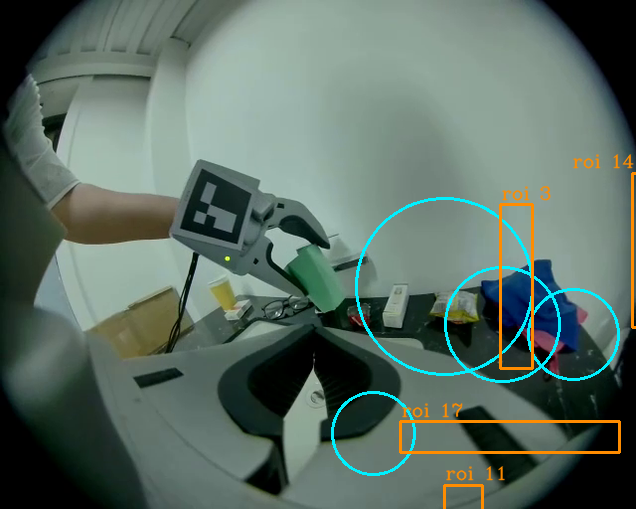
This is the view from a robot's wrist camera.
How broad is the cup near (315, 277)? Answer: Roughly 2.0 in.
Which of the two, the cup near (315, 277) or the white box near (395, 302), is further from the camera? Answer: The white box.
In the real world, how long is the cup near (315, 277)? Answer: Roughly 3.8 in.
